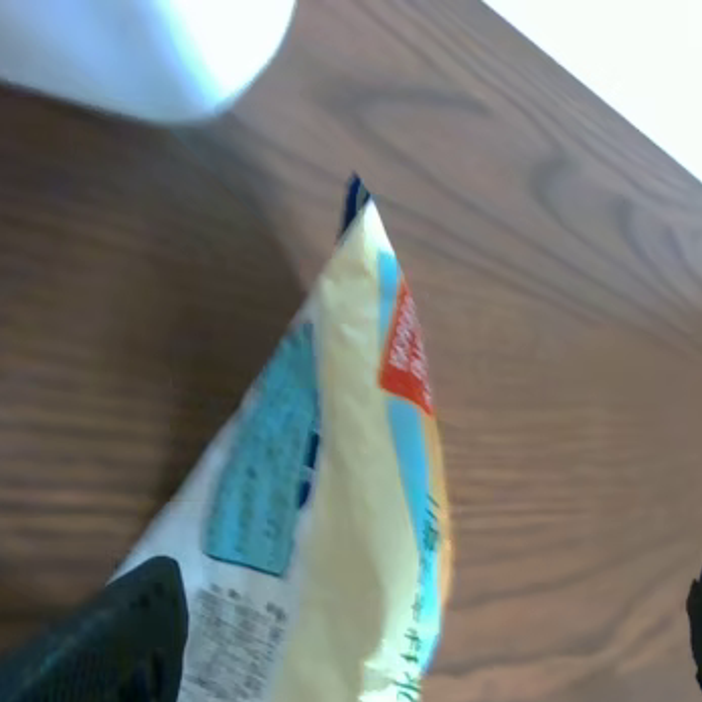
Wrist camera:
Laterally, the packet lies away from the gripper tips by 3 centimeters left.
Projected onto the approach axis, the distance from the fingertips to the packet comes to 4 centimeters.
